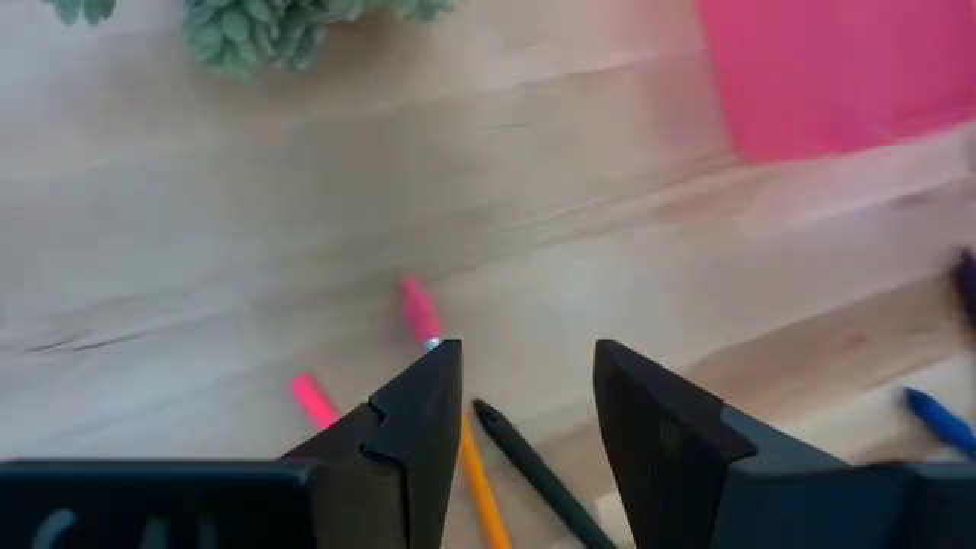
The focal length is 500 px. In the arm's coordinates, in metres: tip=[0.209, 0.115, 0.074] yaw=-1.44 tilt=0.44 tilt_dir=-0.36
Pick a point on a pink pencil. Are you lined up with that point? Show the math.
Pink pencil: pixel (314, 401)
Spot straight below the gripper: (467, 333)
Gap right in the picture ≈ -0.059 m
Gap up in the picture ≈ -0.026 m
Picture right, in the arm's axes = (cos(yaw), sin(yaw)) = (cos(-1.44), sin(-1.44)) = (0.130, -0.991)
Picture up, in the arm's axes = (-sin(yaw), cos(yaw)) = (0.991, 0.130)
Move = gap right · picture right + gap up · picture up = -0.059 · (0.130, -0.991) + (-0.026) · (0.991, 0.130) = (-0.033, 0.055) m
New position = tip + move = (0.209, 0.115) + (-0.033, 0.055) = (0.176, 0.170) m
Length of the move = √((-0.033)² + 0.055²) = 0.064 m
Lined up (within 0.02 m)? 0.064 ≥ 0.02, so no
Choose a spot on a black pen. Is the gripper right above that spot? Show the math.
Black pen: pixel (532, 473)
Spot straight below the gripper: (467, 333)
Gap right in the picture ≈ 0.028 m
Gap up in the picture ≈ -0.058 m
Picture right, in the arm's axes = (cos(yaw), sin(yaw)) = (cos(-1.44), sin(-1.44)) = (0.130, -0.991)
Picture up, in the arm's axes = (-sin(yaw), cos(yaw)) = (0.991, 0.130)
Move = gap right · picture right + gap up · picture up = 0.028 · (0.130, -0.991) + (-0.058) · (0.991, 0.130) = (-0.054, -0.035) m
New position = tip + move = (0.209, 0.115) + (-0.054, -0.035) = (0.155, 0.080) m
Length of the move = √((-0.054)² + (-0.035)²) = 0.064 m
Lined up (within 0.02 m)? 0.064 ≥ 0.02, so no
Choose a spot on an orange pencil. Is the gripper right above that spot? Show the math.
Orange pencil: pixel (481, 491)
Spot straight below the gripper: (467, 333)
Gap right in the picture ≈ 0.006 m
Gap up in the picture ≈ -0.064 m
Picture right, in the arm's axes = (cos(yaw), sin(yaw)) = (cos(-1.44), sin(-1.44)) = (0.130, -0.991)
Picture up, in the arm's axes = (-sin(yaw), cos(yaw)) = (0.991, 0.130)
Move = gap right · picture right + gap up · picture up = 0.006 · (0.130, -0.991) + (-0.064) · (0.991, 0.130) = (-0.063, -0.014) m
New position = tip + move = (0.209, 0.115) + (-0.063, -0.014) = (0.146, 0.101) m
Length of the move = √((-0.063)² + (-0.014)²) = 0.065 m
Lined up (within 0.02 m)? 0.065 ≥ 0.02, so no
